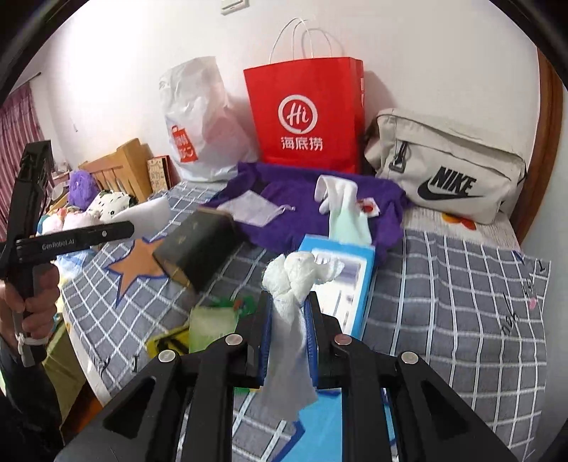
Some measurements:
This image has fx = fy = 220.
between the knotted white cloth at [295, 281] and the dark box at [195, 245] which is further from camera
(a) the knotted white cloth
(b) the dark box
b
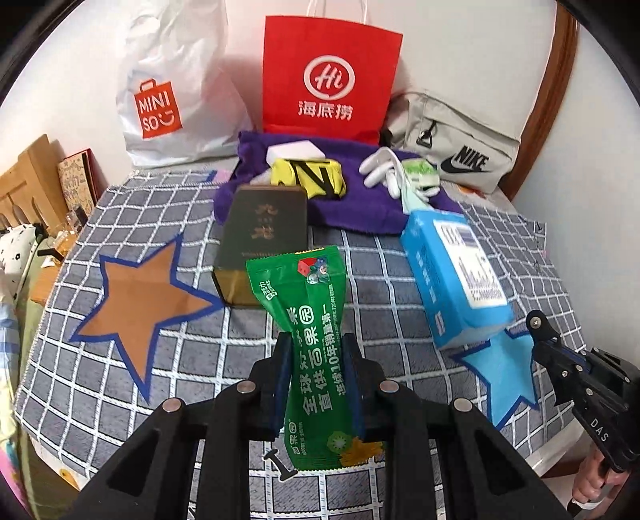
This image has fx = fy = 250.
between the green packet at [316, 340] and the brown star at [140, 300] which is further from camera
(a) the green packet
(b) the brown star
b
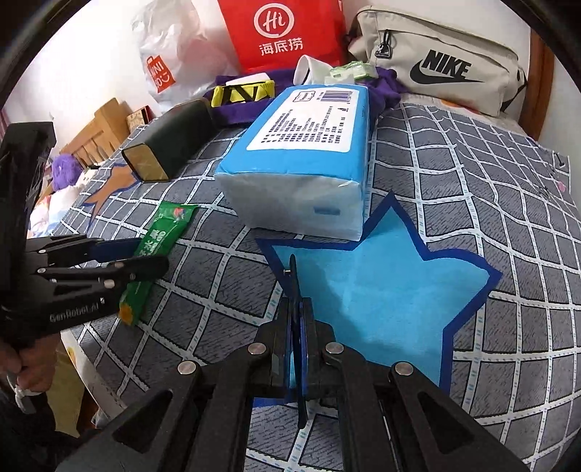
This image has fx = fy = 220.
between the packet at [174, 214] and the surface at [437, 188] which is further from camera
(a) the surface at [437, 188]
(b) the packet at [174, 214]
b
